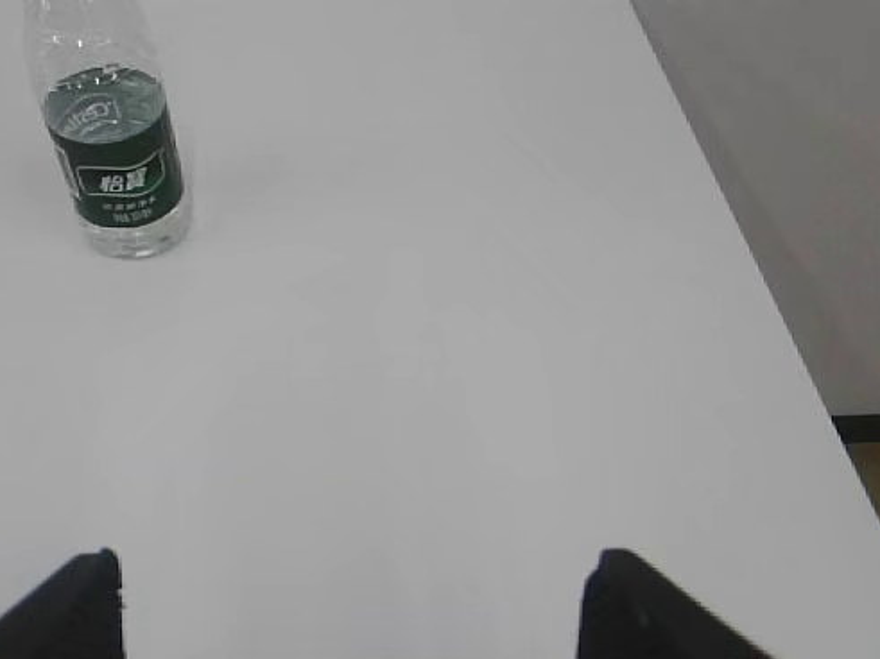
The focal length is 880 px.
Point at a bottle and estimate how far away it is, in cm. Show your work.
Pixel: (90, 52)
Edges: (50, 136), (167, 109)
Size in the image = √((167 − 50)² + (136 − 109)²) = 120 px
Physical size ≈ 5.6 cm
Distance from the camera = focal length × physical size ÷ size in the image = 880 × 5.6 ÷ 120 = 41.1 cm
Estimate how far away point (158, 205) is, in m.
0.448
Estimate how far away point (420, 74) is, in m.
0.585
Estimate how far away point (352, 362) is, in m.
0.436
